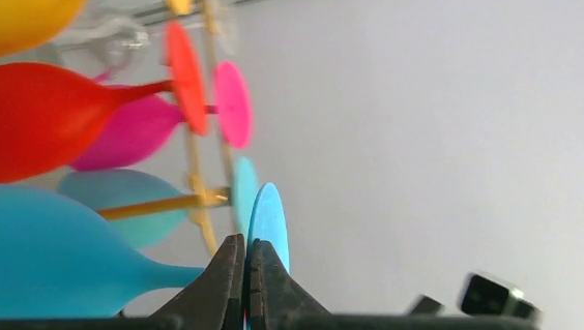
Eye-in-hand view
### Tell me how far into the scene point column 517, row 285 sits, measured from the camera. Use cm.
75.7

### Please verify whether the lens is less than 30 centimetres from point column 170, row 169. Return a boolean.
False

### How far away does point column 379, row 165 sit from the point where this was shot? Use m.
0.792

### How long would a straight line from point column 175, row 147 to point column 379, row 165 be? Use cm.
37.3

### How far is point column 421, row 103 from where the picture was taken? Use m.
0.791

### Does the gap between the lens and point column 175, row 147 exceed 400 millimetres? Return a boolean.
True

